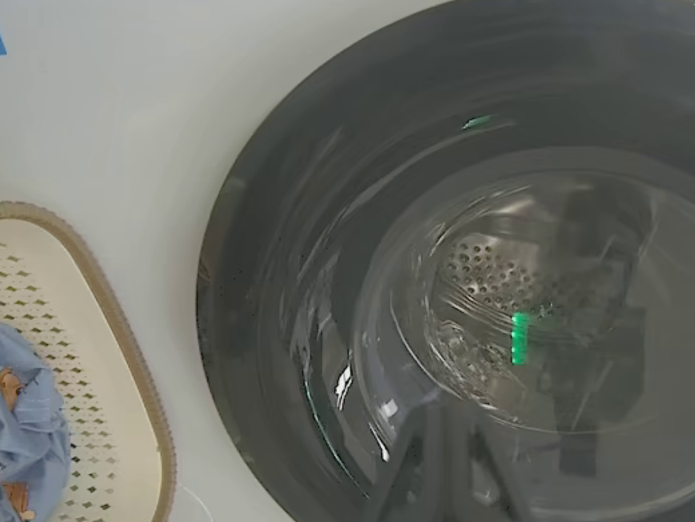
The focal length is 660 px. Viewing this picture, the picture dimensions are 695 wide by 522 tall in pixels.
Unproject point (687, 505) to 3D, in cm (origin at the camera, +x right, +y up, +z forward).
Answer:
(24.2, -17.6, 43.3)

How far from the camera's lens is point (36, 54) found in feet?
1.318

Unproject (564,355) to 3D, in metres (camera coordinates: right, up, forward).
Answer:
(0.157, -0.069, 0.460)

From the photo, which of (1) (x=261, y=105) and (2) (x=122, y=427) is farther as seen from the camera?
(2) (x=122, y=427)

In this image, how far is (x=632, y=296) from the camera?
1.359 feet

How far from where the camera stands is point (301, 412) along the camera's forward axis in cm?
44.9

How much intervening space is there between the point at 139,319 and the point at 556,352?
0.297 m

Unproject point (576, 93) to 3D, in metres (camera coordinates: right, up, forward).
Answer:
(0.110, 0.081, 0.310)

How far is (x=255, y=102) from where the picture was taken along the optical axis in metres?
0.378

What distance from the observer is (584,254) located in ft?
1.351

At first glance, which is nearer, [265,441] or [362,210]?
[362,210]

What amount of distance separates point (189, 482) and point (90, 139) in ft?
1.006

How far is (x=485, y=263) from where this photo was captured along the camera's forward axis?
1.436 ft

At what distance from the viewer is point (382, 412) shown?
0.485 meters

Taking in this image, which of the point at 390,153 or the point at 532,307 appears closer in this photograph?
the point at 390,153

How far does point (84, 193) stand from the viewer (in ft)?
1.462

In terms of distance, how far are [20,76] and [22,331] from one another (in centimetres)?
17.7

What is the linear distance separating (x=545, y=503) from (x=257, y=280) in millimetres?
281

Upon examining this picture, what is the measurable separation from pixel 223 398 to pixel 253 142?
181mm

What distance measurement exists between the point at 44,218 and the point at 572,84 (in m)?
0.312

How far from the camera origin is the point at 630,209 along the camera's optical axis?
37.9cm
